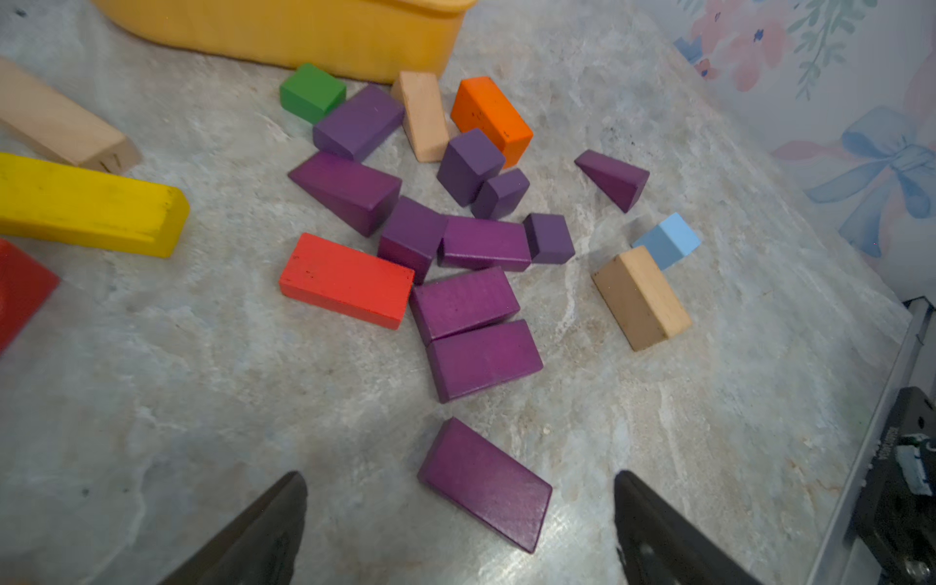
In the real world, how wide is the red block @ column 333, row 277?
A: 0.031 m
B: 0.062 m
A
